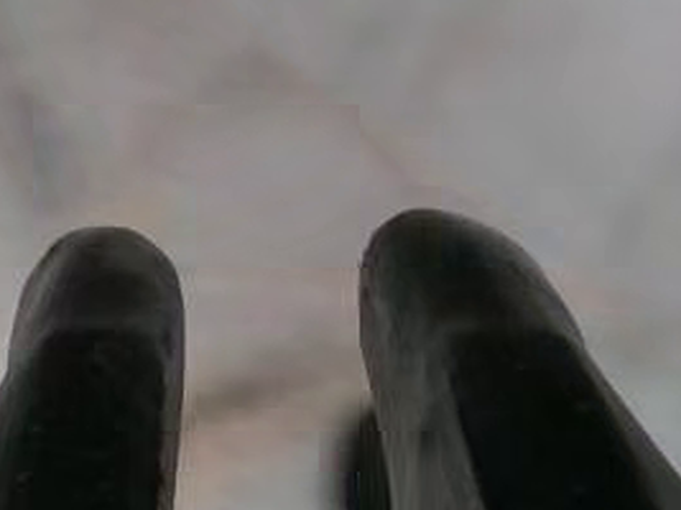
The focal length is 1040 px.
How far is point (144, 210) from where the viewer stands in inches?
26.10

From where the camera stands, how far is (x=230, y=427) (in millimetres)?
640

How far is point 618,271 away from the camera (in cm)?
65.3

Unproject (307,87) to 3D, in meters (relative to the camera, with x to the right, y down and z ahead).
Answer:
(-0.022, -0.109, 0.677)

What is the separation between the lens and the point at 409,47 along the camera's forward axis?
67.9 centimetres

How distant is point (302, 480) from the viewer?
63.7 centimetres

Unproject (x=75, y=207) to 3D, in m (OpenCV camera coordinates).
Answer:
(-0.176, -0.031, 0.671)

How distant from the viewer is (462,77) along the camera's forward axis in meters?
0.67

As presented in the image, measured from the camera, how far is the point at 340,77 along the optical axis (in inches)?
26.62

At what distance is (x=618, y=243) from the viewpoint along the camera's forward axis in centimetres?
65.5

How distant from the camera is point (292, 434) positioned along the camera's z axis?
0.64m
